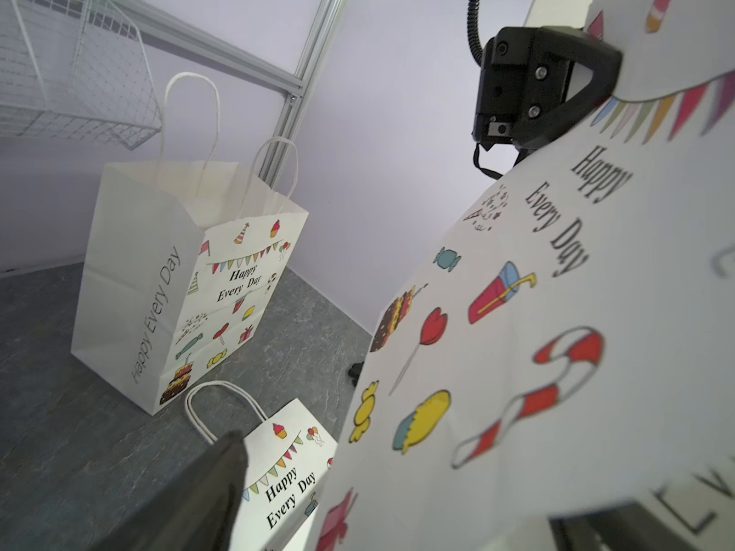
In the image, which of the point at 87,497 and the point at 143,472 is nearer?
the point at 87,497

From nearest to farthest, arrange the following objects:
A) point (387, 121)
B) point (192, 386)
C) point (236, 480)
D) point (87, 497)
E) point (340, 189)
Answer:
point (236, 480), point (87, 497), point (192, 386), point (387, 121), point (340, 189)

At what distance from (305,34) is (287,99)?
13.7cm

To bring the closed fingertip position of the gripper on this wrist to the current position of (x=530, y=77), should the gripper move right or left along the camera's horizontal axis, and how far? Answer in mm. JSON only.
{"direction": "right", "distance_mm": 100}

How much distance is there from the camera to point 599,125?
135mm

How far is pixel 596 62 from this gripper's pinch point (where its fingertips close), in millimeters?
201

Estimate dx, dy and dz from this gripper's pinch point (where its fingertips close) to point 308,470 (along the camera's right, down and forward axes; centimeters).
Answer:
(-9.1, 22.2, 37.2)

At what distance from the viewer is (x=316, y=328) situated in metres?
0.722

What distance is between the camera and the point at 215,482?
0.285ft

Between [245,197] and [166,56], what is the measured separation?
0.788 feet

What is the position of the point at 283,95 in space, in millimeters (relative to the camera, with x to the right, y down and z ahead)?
(-201, -407, 755)

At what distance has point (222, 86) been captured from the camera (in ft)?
2.003

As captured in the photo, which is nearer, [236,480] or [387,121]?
[236,480]

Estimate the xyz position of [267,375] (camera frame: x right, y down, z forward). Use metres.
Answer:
(-0.176, 0.167, 0.563)

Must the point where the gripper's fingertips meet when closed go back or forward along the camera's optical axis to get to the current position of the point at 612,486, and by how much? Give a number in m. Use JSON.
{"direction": "back", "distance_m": 0.044}

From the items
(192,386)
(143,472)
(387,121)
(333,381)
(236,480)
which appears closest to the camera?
(236,480)

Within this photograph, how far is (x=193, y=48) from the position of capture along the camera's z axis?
51.3 cm

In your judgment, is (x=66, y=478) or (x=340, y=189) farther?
(x=340, y=189)

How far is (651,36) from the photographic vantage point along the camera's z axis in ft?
0.385

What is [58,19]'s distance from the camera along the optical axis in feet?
1.236

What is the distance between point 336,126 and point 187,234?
53.2 cm

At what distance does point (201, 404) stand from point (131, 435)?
0.085 meters

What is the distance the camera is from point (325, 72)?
29.49 inches

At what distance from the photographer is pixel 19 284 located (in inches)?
18.83

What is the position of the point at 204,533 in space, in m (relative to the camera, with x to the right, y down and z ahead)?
(-0.040, 0.060, 0.080)

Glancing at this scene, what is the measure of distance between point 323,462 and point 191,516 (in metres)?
0.463

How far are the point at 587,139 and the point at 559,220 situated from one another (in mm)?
57
